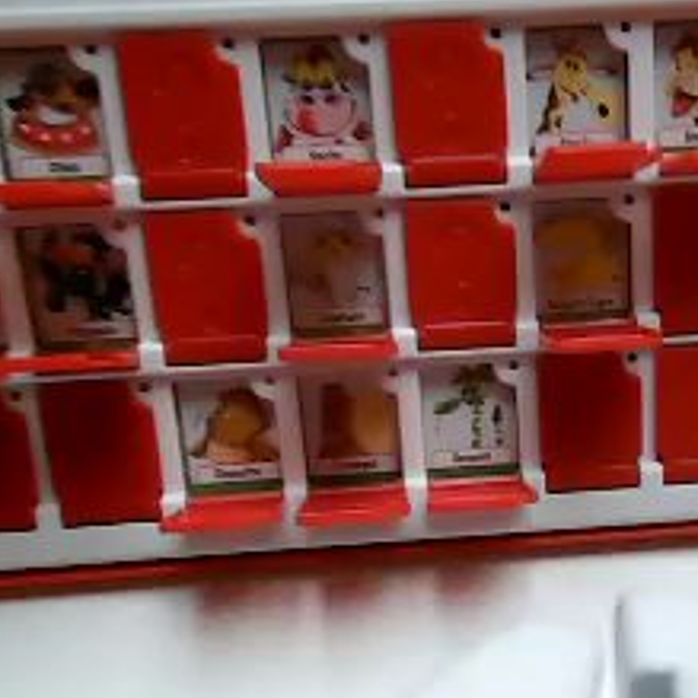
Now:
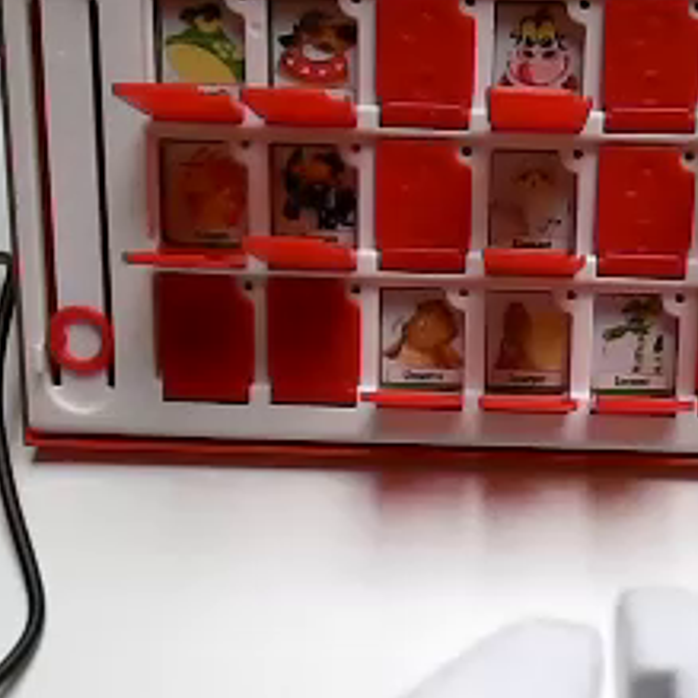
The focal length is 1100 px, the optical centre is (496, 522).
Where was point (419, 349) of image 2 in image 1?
[228, 444]
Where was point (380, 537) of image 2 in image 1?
[208, 659]
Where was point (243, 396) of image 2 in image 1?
[29, 521]
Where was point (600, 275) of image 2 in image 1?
[422, 349]
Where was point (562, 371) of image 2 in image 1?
[393, 455]
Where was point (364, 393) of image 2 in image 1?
[171, 504]
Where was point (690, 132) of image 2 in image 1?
[502, 181]
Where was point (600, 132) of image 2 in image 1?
[401, 188]
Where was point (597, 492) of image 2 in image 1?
[447, 583]
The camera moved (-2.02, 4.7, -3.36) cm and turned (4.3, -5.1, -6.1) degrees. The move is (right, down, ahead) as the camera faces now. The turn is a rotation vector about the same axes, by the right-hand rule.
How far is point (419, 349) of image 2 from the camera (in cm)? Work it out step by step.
Same point in image 1: (228, 444)
Lens distortion: small
Corrected for the turn = (228, 444) rotated by (-4.3, 5.1, 6.1) degrees = (336, 505)
Shift in y = 505 - 349 = 156 px
Pixels from centre = 505 - 522 = -17 px
Depth = (focal length · move down - pixels from centre · move ahead) / shift = (1100 · 4.7 - (-17) · (-3.36)) / 156 = (5170 - 57.12) / 156 = 5112.88 / 156 = 32.8 cm
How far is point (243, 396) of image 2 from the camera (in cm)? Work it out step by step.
Same point in image 1: (29, 521)
Lens distortion: small
Corrected for the turn = (29, 521) rotated by (-4.3, 5.1, 6.1) degrees = (138, 559)
Shift in y = 559 - 396 = 163 px
Pixels from centre = 559 - 522 = 37 px
Depth = (focal length · move down - pixels from centre · move ahead) / shift = (1100 · 4.7 - 37 · (-3.36)) / 163 = (5170 - (-124.32)) / 163 = 5294.32 / 163 = 32.5 cm
